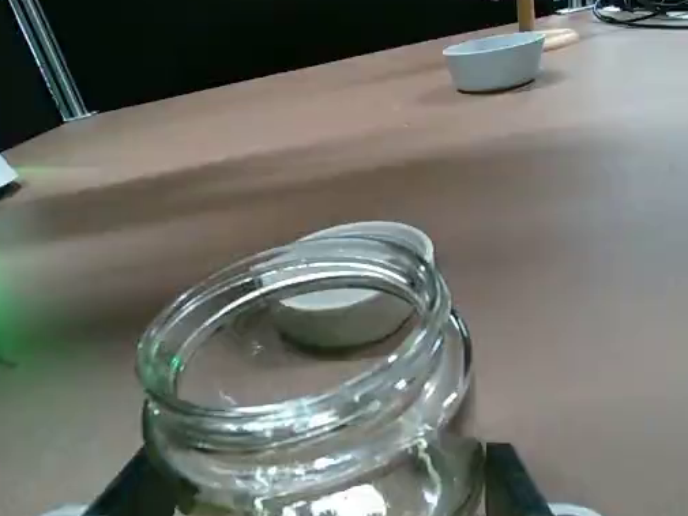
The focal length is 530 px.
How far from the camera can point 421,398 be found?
0.132 meters

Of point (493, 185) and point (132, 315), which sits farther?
point (493, 185)

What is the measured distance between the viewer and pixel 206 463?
0.123 m

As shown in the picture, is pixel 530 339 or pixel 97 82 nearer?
pixel 530 339

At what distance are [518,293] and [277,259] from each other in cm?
10.9

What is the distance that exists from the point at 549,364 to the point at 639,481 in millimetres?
54

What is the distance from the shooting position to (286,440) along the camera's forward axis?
0.387ft

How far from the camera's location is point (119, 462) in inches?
7.65

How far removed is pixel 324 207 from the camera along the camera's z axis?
38.3cm

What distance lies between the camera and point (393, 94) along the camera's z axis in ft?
2.307

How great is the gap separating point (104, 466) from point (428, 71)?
2.445 ft

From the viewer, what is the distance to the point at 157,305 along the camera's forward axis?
30.1cm

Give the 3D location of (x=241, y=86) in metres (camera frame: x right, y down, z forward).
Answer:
(-0.214, -0.361, 1.121)

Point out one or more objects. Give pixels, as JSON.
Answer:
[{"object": "glass jar", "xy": [314, 460]}]

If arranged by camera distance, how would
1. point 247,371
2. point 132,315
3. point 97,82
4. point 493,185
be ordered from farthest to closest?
point 97,82 > point 493,185 > point 132,315 > point 247,371

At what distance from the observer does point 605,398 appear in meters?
0.169

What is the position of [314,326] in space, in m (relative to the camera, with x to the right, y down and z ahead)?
(-0.012, 0.028, 0.221)

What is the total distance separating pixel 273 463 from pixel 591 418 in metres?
0.104
